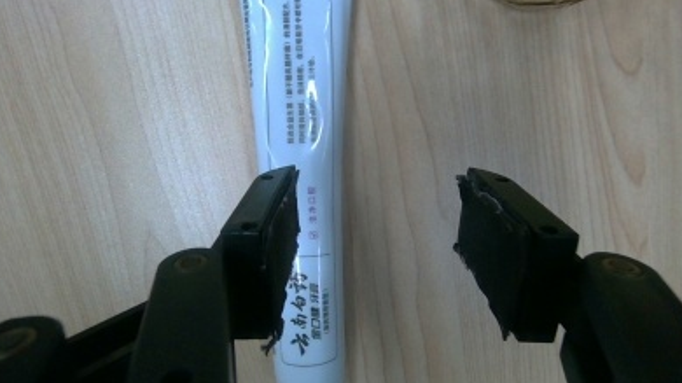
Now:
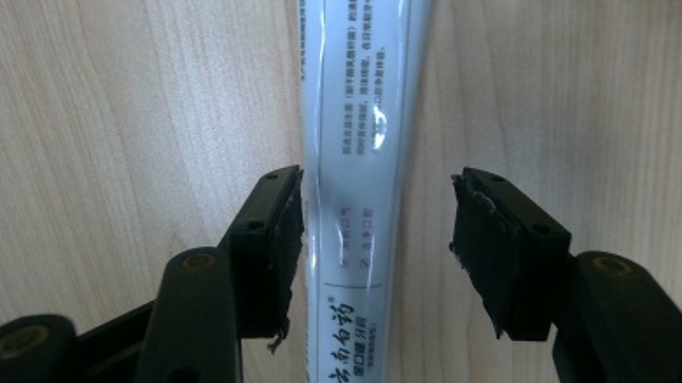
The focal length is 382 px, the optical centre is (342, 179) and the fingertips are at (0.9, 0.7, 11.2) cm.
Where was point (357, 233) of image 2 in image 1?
[304, 208]
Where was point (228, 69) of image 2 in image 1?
[191, 84]
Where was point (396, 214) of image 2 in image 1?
[337, 192]
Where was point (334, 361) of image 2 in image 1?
[294, 326]
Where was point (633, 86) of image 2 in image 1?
[521, 80]
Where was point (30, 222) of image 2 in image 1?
[16, 231]
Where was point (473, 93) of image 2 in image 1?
[395, 92]
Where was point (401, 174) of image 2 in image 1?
[338, 159]
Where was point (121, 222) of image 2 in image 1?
[100, 224]
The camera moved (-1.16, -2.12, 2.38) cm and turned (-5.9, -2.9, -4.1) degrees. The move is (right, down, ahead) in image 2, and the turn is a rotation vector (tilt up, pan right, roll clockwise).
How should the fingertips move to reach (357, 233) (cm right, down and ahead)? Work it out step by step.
Same point in image 1: (304, 208)
Lens distortion: small
With the camera's turn undone = (304, 208) rotated by (5.9, 2.9, 4.1) degrees = (323, 167)
Parallax in y = 167 - 233 = -66 px
Pixels from centre = 167 - 179 = -12 px
Depth = (focal length * move down - pixels from centre * move ahead) / parallax = (382 * (-2.12) - (-12) * 2.38) / (-66) = (-809.84 - (-28.56)) / (-66) = -781.28 / (-66) = 11.8 cm
Right of the camera = (x - centre x) * depth / focal length = (357 - 342) * 11.8 / 382 = 0.5 cm
Down from the camera = (y - centre y) * depth / focal length = (233 - 179) * 11.8 / 382 = 1.7 cm
Offset = (right, down, depth) - fingertips = (0.5, 1.7, 11.8) - (0.9, 0.7, 11.2) = (-0.4, 1.0, 0.6) cm
Would closing now pinch that exact spot? maybe
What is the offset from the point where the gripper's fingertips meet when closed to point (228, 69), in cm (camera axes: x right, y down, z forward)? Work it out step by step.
Same point in image 1: (191, 84)
Lens distortion: small
With the camera's turn undone = (191, 84) rotated by (5.9, 2.9, 4.1) degrees = (217, 33)
Parallax in y = 33 - 69 = -36 px
Pixels from centre = 33 - 179 = -146 px
Depth = (focal length * move down - pixels from centre * move ahead) / parallax = (382 * (-2.12) - (-146) * 2.38) / (-36) = (-809.84 - (-347.48)) / (-36) = -462.36 / (-36) = 12.8 cm
Right of the camera = (x - centre x) * depth / focal length = (228 - 342) * 12.8 / 382 = -3.8 cm
Down from the camera = (y - centre y) * depth / focal length = (69 - 179) * 12.8 / 382 = -3.7 cm
Offset = (right, down, depth) - fingertips = (-3.8, -3.7, 12.8) - (0.9, 0.7, 11.2) = (-4.7, -4.4, 1.6) cm
Would closing now pinch that exact spot? no
